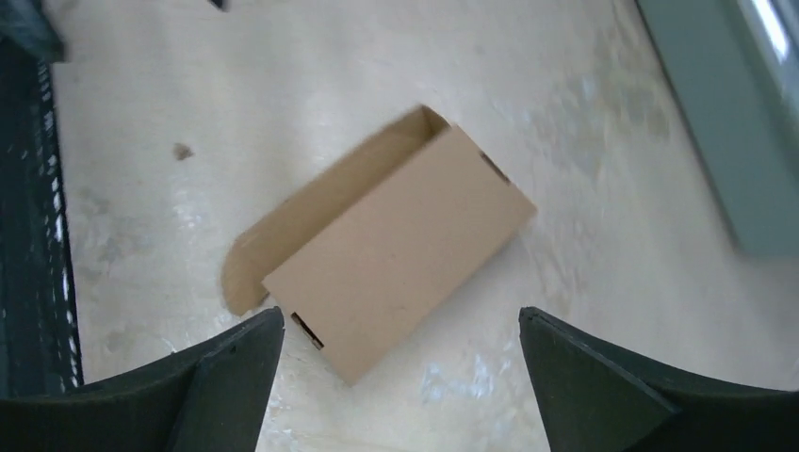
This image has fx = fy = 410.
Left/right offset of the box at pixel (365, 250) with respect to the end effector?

It's 2.7 centimetres to the left.

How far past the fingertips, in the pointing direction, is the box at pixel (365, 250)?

I'd say 10.1 centimetres.

